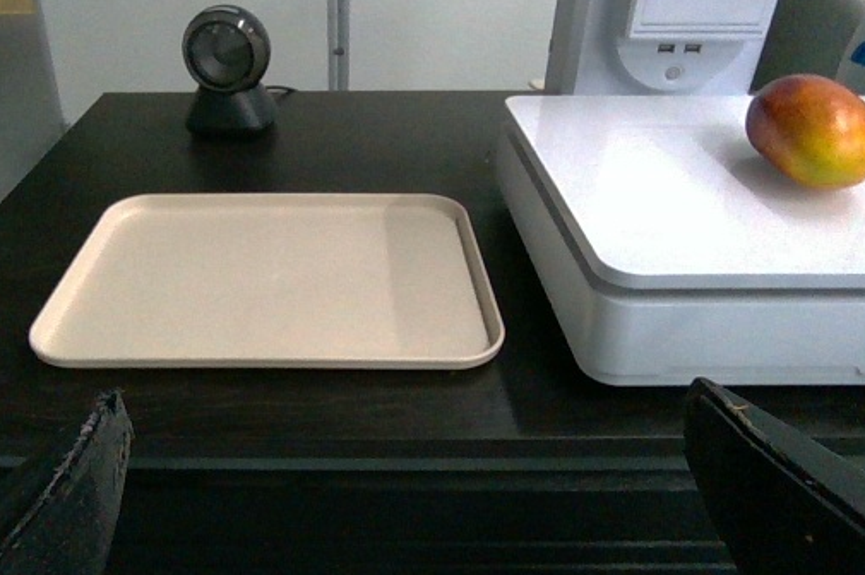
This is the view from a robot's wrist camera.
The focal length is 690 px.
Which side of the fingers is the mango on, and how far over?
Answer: Right: 275 mm.
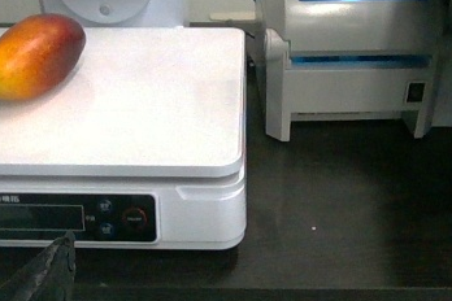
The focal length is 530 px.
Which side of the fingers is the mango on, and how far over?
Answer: Left: 178 mm.
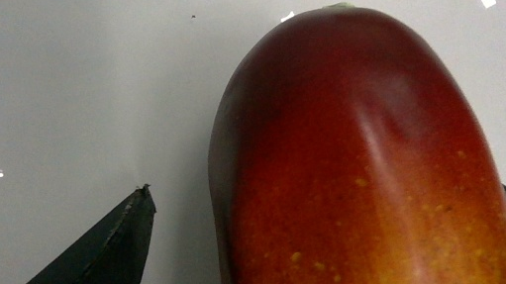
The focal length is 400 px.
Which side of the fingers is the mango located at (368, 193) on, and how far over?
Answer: Right: 5 mm.
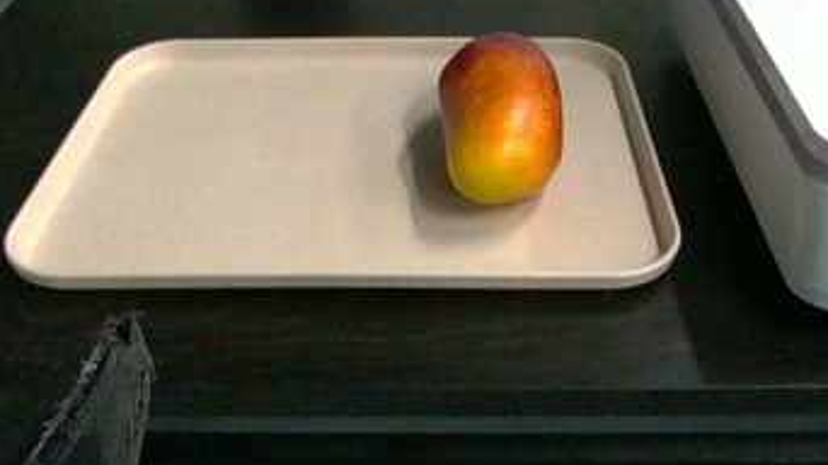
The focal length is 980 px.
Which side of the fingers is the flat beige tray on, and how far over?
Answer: Left: 102 mm.
